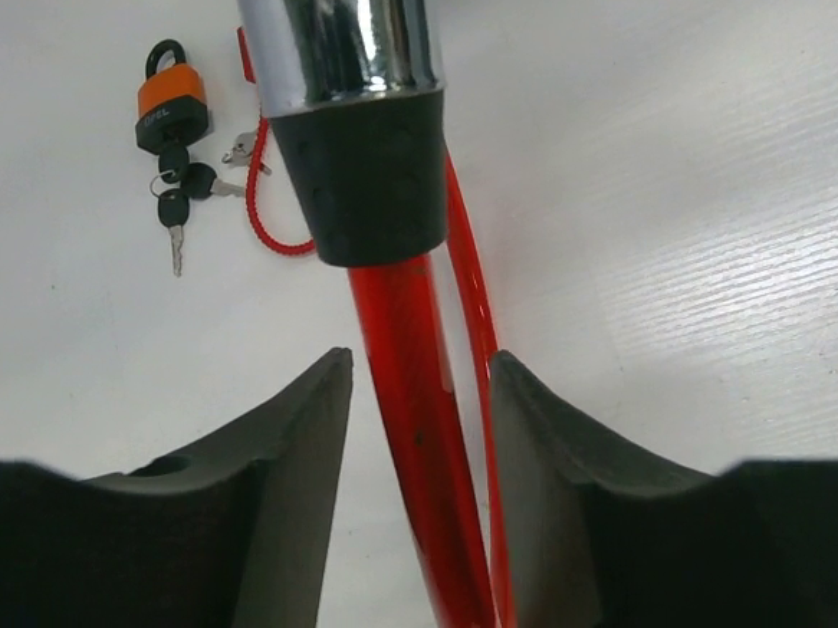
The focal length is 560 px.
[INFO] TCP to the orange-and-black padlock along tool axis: 22.0 centimeters
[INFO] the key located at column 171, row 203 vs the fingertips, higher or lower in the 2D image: higher
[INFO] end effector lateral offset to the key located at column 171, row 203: left: 15.5 centimeters
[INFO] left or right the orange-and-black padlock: left
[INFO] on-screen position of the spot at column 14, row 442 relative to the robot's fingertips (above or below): below
